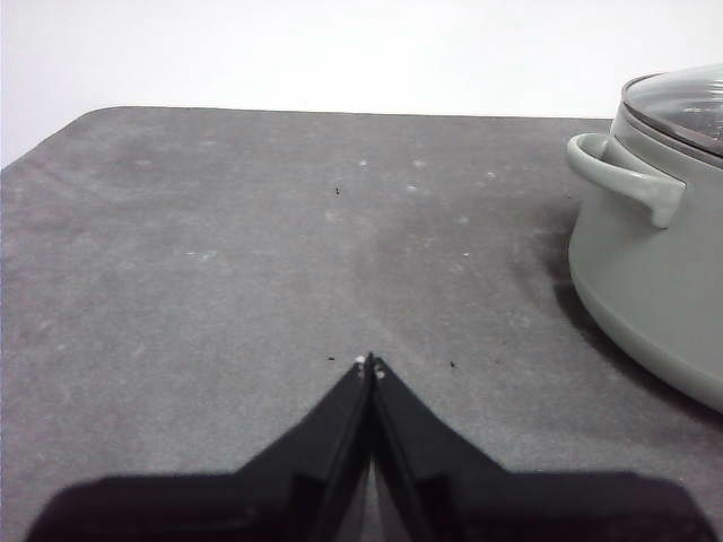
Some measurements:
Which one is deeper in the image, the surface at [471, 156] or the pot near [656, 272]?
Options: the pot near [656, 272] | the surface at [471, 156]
the surface at [471, 156]
